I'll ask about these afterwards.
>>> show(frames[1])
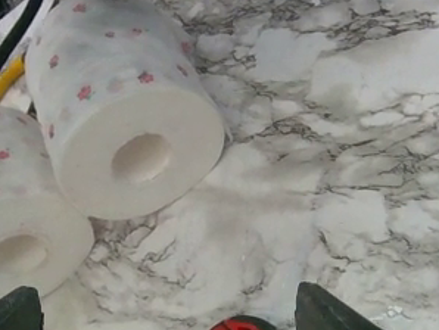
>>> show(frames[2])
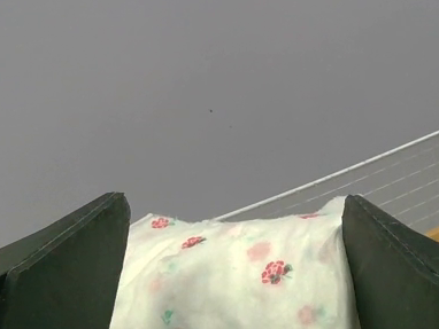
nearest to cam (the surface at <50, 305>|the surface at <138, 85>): surface at <50, 305>
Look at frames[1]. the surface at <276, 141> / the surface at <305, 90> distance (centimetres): 3.7
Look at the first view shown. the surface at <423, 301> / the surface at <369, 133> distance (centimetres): 10.2
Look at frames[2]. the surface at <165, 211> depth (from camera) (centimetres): 53.4
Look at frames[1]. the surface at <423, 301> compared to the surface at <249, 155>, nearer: surface at <423, 301>
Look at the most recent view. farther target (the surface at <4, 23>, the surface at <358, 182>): surface at <4, 23>
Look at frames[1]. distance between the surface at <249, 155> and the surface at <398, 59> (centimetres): 10.6
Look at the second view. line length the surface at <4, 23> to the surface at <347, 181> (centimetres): 36.1
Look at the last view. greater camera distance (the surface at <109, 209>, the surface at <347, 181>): surface at <347, 181>
